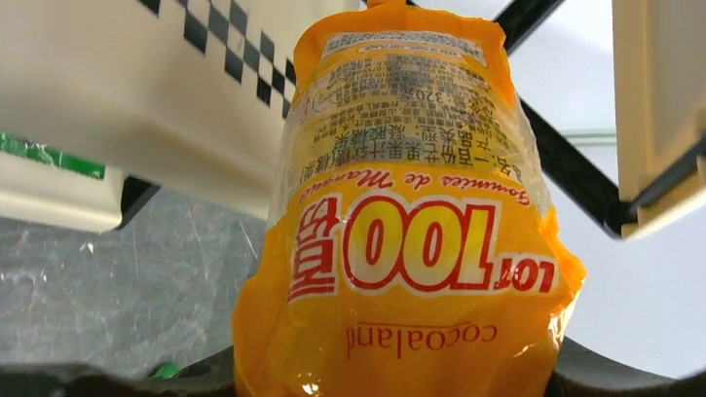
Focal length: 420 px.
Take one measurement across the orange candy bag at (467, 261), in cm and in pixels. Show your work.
True span ~ 6.3 cm
Edges: (273, 216), (579, 287)
Span in the image = sqrt((579 - 273)**2 + (287 - 216)**2) = 314 px
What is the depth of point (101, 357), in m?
0.366
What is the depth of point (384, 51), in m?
0.099
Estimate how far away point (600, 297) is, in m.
0.817
